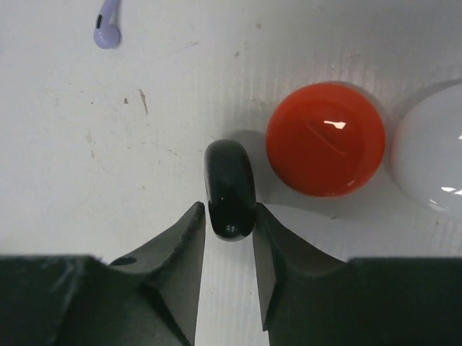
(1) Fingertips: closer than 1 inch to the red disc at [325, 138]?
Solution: No.
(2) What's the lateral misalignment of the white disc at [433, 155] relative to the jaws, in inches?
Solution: right by 3
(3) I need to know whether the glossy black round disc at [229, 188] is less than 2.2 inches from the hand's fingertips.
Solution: Yes.
